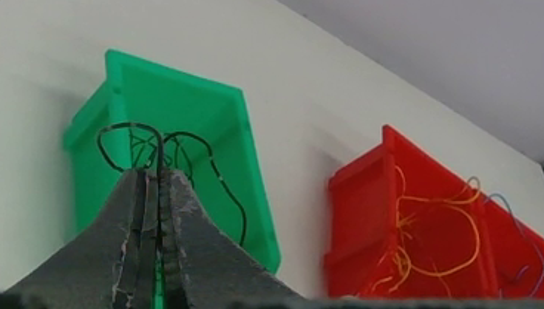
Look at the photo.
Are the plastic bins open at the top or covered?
Open at the top
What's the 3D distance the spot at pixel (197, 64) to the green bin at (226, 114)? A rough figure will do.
141mm.
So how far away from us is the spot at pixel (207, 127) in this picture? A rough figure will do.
513mm.
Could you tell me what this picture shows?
A dark gripper is over a green plastic bin with dark cable in it, with red bins holding yellow and blue cables to the right, all on a pale surface.
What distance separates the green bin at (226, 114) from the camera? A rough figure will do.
495mm.
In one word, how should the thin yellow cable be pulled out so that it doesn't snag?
Slowly
